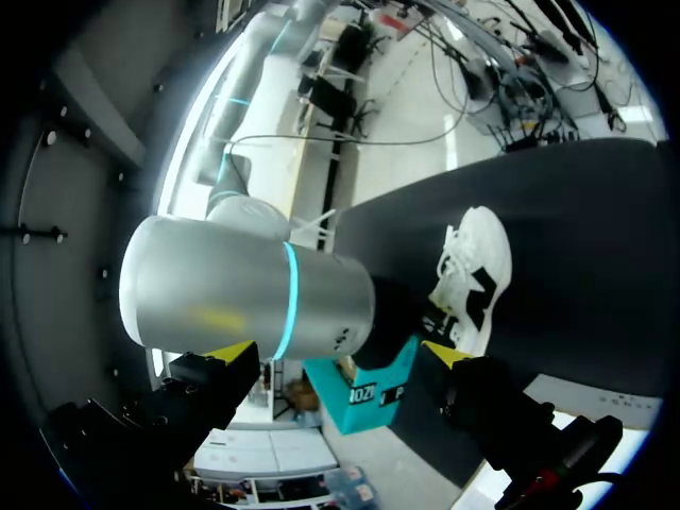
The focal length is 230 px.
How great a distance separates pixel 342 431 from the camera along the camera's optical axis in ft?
1.453

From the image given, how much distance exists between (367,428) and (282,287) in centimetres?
55.8

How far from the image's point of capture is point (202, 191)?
265.5 centimetres

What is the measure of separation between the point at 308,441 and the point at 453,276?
3.366 m

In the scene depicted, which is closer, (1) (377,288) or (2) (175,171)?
(1) (377,288)

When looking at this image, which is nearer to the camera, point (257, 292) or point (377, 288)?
point (257, 292)

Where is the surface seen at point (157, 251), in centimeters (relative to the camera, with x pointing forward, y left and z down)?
(9.7, 10.4, -0.5)

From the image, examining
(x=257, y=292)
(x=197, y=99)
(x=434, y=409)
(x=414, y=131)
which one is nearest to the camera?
(x=257, y=292)

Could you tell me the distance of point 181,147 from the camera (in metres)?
2.247

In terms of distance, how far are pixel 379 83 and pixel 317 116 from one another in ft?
3.721

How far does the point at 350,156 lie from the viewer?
3.033 meters

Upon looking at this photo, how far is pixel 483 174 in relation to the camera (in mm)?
369

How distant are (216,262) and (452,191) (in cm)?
49.8

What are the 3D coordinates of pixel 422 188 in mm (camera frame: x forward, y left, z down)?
(552, -219, -193)

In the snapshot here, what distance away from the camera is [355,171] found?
9.279 ft

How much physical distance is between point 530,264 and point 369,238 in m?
0.561

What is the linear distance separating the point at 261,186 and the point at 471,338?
326.2 cm

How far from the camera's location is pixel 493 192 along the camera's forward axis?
1.143 ft

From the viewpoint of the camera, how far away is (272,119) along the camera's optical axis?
117.28 inches

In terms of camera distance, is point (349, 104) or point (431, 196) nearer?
point (431, 196)

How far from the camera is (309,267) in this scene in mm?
154

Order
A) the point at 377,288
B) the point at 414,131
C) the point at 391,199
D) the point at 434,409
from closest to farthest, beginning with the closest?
the point at 377,288 → the point at 434,409 → the point at 391,199 → the point at 414,131

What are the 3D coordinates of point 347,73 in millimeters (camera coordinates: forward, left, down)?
(2872, -131, -3216)
